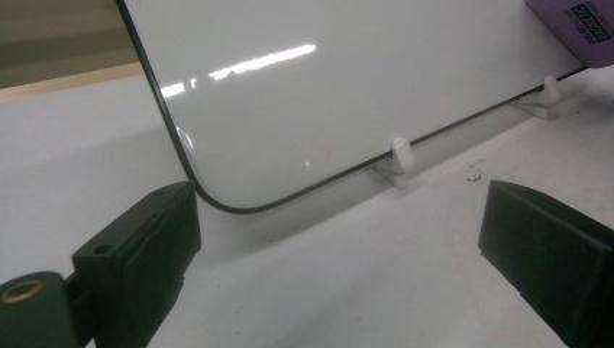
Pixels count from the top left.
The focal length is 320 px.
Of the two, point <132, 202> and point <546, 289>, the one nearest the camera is point <546, 289>.
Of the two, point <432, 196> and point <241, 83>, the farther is point <432, 196>.
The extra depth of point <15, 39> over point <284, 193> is 876 mm.
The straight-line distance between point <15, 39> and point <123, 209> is 1297 mm.
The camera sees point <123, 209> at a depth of 204 mm.
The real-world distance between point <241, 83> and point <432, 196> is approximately 141 mm.
